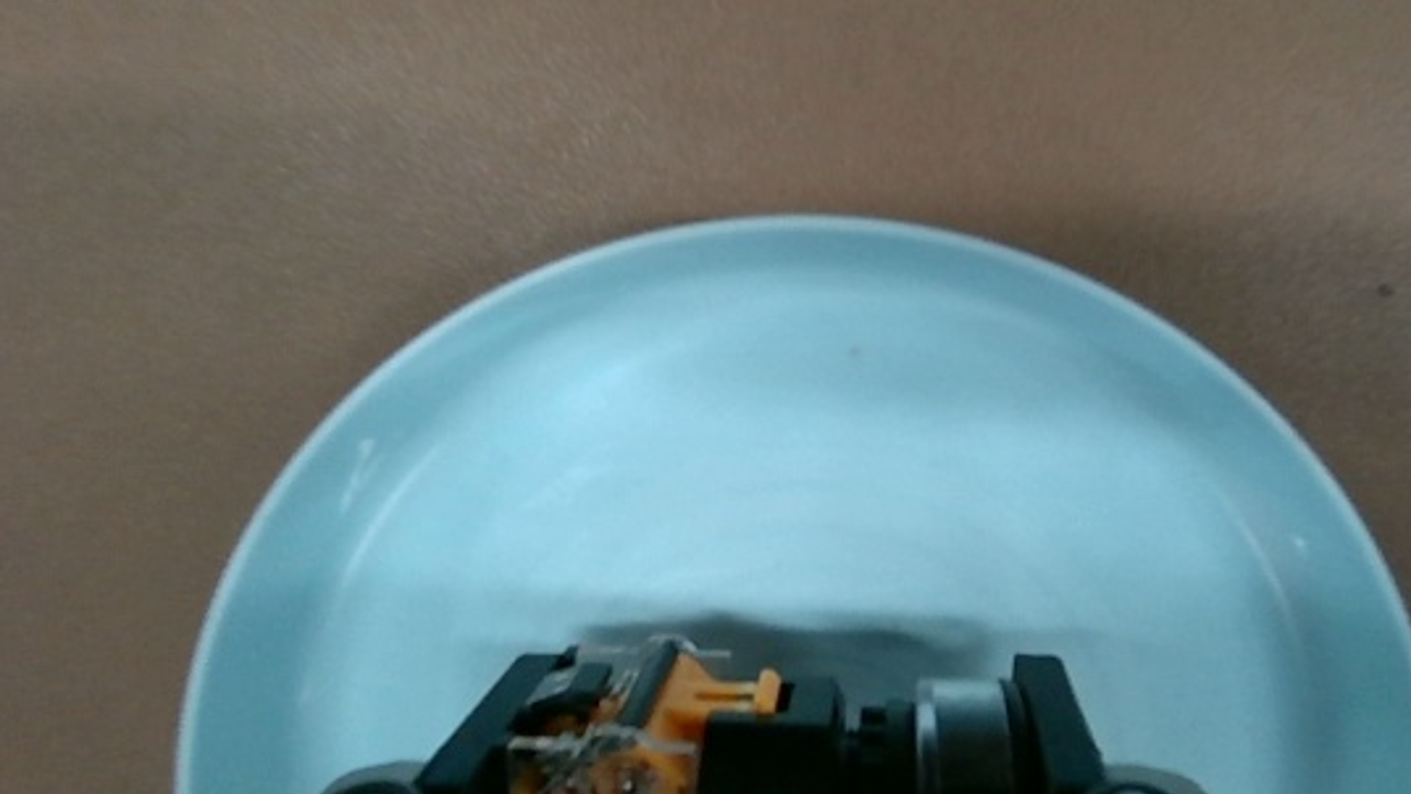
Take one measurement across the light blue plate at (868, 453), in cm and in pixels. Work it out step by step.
Physical size ≈ 15.9 cm
Edges: (252, 522), (1371, 544)
Apparent size = √((1371 − 252)² + (544 − 522)²) = 1119 px
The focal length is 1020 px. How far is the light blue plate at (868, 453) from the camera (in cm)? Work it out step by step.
Distance = focal length × physical size / apparent size = 1020 × 15.9 / 1119 = 14.5 cm
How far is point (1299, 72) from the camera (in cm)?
15.7
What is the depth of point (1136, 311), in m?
0.141
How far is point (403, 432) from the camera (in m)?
0.149
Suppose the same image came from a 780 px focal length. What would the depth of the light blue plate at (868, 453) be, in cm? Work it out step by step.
Distance = focal length × physical size / apparent size = 780 × 15.9 / 1119 = 11.1 cm
